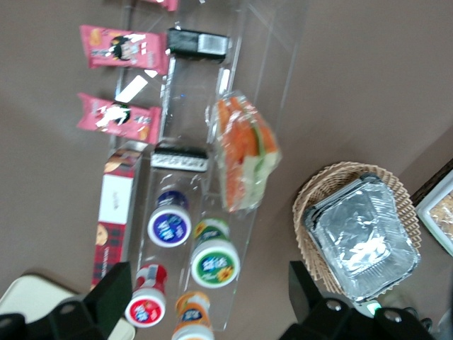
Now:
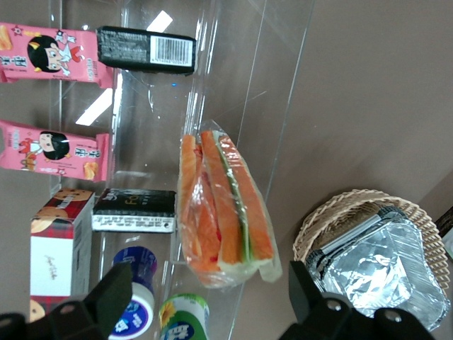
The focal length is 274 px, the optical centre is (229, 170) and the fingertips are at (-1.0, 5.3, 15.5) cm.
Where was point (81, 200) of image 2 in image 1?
[135, 155]
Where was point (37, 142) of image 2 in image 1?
[110, 110]
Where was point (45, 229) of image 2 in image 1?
[114, 170]
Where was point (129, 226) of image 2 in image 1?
[176, 164]
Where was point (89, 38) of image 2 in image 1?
[151, 37]
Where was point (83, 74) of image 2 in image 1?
[145, 62]
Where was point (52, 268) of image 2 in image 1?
[116, 200]
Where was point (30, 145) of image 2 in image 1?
[104, 112]
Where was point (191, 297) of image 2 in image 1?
[217, 219]
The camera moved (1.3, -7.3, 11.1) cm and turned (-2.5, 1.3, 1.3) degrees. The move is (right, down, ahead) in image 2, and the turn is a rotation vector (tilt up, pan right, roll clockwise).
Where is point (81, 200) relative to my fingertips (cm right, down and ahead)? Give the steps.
Match in image 1: (135, 155)
Lens distortion: small
Corrected for the turn = (135, 155) rotated by (2.5, -1.3, -1.3) degrees = (127, 145)
Shift in y = 145 − 200 = -55 px
Pixels from centre = 145 − 170 = -25 px
Depth = (focal length × move down − pixels from centre × move ahead) ÷ shift = (274 × (-7.3) − (-25) × 11.1) ÷ (-55) = (-2000.2 − (-277.5)) ÷ (-55) = -1722.7 ÷ (-55) = 31.3 cm
Right of the camera ≈ -17.1 cm
Down from the camera ≈ 3.5 cm
Offset = (right, down, depth) − fingertips = (-17.1, 3.5, 31.3) − (-1.0, 5.3, 15.5) = (-16.1, -1.8, 15.8) cm
Between the fingers? no
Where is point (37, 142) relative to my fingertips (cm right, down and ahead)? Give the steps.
Match in image 1: (110, 110)
Lens distortion: small
Corrected for the turn = (110, 110) rotated by (2.5, -1.3, -1.3) degrees = (100, 100)
Shift in x = 100 − 37 = 63 px
Pixels from centre = 100 − 229 = -129 px
Depth = (focal length × move right − pixels from centre × move ahead) ÷ shift = (274 × 1.3 − (-129) × 11.1) ÷ 63 = (356.2 − (-1431.9)) ÷ 63 = 1788.1 ÷ 63 = 28.4 cm
Right of the camera ≈ -20.2 cm
Down from the camera ≈ -2.9 cm
Offset = (right, down, depth) − fingertips = (-20.2, -2.9, 28.4) − (-1.0, 5.3, 15.5) = (-19.2, -8.2, 12.9) cm
Between the fingers? no
